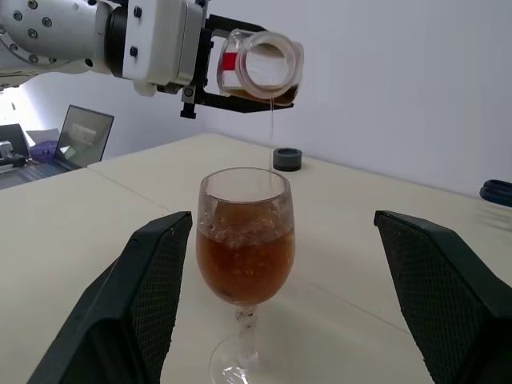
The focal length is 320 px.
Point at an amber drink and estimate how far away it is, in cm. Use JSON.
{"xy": [244, 264], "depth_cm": 20.5}
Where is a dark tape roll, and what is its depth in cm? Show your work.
Location: (286, 159)
Endpoints: (270, 159), (301, 159)
Size in the image = 301 − 270 = 31 px
Real size ≈ 6.6 cm
Distance from the camera = focal length × real size ÷ size in the image = 320 × 6.6 ÷ 31 = 68.1 cm
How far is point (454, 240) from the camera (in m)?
0.073
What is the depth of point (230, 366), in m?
0.273
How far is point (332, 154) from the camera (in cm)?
71.3
